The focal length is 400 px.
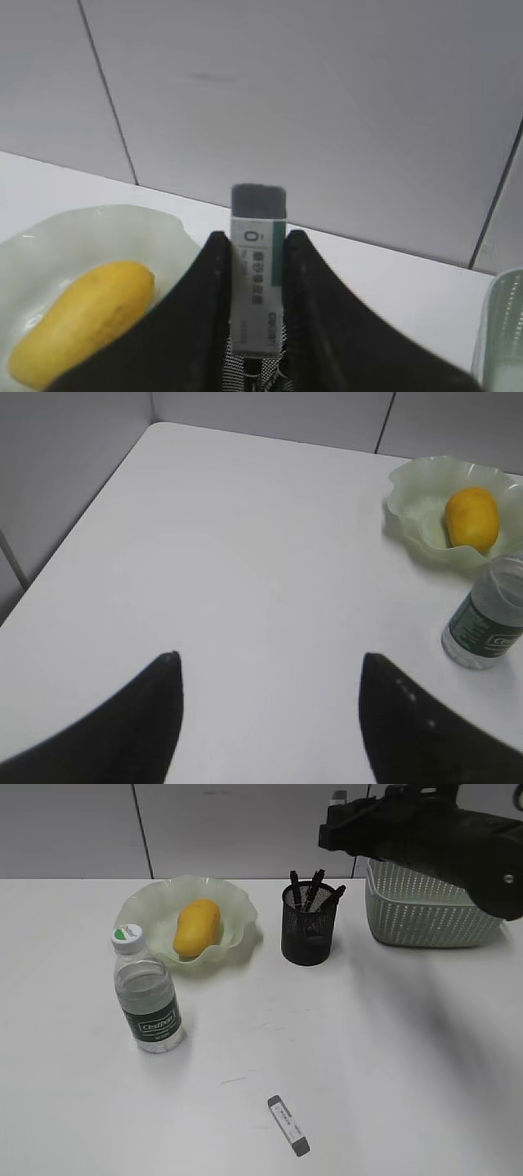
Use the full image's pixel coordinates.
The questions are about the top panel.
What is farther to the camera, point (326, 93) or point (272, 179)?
point (272, 179)

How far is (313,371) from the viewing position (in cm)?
7.4

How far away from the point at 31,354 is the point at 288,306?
9.61 inches

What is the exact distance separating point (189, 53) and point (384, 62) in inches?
7.07

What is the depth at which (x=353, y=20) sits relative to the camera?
0.30m

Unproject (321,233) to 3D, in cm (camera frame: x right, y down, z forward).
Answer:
(6.3, 5.7, 43.4)

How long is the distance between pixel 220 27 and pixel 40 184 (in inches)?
13.60

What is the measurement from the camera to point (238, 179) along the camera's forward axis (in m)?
0.45

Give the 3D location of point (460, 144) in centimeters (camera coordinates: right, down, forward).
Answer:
(15.8, -2.9, 32.3)

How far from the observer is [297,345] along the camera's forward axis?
96mm

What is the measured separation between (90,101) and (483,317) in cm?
44.6

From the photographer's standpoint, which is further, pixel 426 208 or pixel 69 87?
pixel 69 87

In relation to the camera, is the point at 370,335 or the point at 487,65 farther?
the point at 487,65

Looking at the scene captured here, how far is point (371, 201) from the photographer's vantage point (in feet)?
1.28

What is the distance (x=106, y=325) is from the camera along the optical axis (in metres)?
0.29

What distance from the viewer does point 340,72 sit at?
33.0 cm

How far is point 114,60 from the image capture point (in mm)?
423

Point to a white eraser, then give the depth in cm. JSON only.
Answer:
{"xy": [257, 270], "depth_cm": 11.2}
